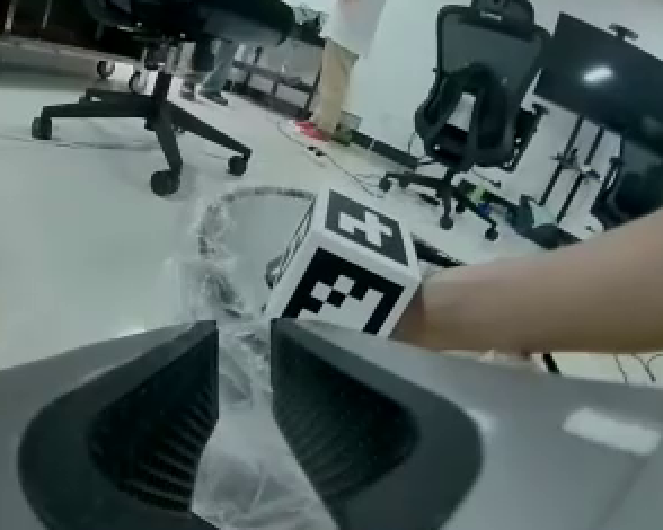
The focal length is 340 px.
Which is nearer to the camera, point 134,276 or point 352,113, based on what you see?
point 134,276

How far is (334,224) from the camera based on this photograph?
0.18 metres

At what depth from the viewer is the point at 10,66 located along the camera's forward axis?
0.94 m

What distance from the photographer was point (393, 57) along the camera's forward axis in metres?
2.70

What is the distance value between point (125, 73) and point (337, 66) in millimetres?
1530

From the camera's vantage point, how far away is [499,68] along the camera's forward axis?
1325 mm

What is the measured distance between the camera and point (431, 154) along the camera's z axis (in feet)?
5.27

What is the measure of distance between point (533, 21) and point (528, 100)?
153.5 centimetres

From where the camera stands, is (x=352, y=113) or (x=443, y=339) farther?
(x=352, y=113)

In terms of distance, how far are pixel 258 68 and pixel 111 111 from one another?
97.83 inches

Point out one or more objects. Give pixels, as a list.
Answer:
- bag (253, 458)

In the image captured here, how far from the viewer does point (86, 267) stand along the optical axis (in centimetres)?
44.1

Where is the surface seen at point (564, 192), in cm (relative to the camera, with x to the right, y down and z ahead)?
(198.1, -48.9, 269.8)

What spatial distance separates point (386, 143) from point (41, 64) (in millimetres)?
2737

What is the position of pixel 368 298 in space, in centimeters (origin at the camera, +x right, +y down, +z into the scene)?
(1.9, 1.8, 18.3)

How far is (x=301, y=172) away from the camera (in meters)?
1.43

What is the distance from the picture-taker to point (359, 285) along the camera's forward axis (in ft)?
0.59

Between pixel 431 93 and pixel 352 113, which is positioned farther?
pixel 352 113
